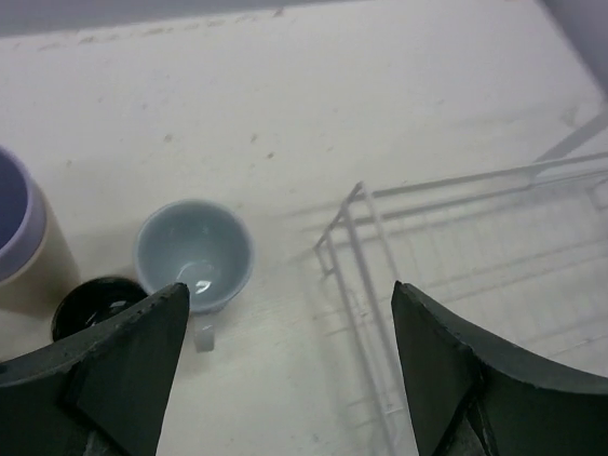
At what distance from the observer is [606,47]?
66.4 cm

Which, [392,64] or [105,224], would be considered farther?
[392,64]

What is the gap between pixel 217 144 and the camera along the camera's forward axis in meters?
0.455

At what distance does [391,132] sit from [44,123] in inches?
14.78

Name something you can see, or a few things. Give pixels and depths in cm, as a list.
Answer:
- blue-grey cup (193,254): 34.7 cm

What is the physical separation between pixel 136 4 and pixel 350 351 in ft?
1.512

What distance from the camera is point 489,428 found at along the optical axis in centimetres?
7.4

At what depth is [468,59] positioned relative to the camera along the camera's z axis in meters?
0.596

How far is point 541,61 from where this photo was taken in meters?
0.631

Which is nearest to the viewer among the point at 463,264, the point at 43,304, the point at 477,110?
the point at 43,304

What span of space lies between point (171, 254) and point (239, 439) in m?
0.166

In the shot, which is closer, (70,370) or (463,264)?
(70,370)

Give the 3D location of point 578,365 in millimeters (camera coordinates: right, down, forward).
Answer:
(298, 149, 443)

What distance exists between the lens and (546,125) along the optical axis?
579mm

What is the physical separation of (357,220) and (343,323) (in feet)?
0.370

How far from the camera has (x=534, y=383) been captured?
0.062 meters

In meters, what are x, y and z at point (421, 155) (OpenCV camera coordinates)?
(0.142, -0.088, 0.510)

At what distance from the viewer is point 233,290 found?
1.002 ft
